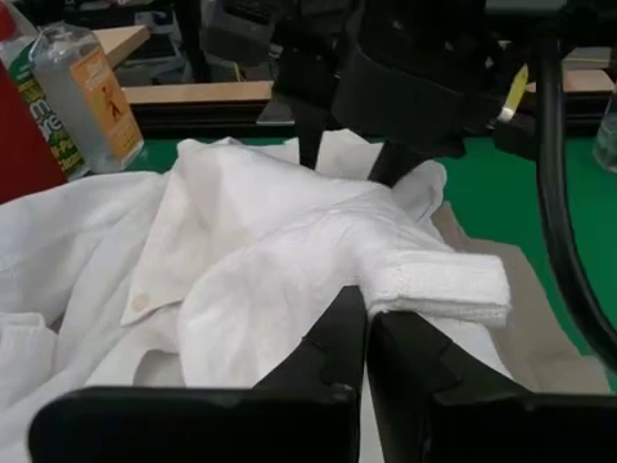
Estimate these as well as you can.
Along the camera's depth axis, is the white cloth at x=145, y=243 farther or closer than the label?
closer
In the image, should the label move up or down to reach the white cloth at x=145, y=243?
down
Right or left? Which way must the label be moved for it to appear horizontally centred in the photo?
right
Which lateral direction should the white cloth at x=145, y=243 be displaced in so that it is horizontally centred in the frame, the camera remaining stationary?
right
